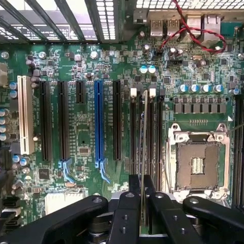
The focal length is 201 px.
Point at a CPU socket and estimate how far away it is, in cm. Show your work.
Location: (197, 165)
Edges: (177, 162), (229, 162)
Size in pixels = 229 − 177 = 52 px
Actual size ≈ 6.4 cm
Depth = focal length × actual size ÷ size in pixels = 201 × 6.4 ÷ 52 = 24.7 cm
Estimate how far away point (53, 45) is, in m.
0.225
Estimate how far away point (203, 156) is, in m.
0.237
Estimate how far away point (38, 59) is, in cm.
22.6
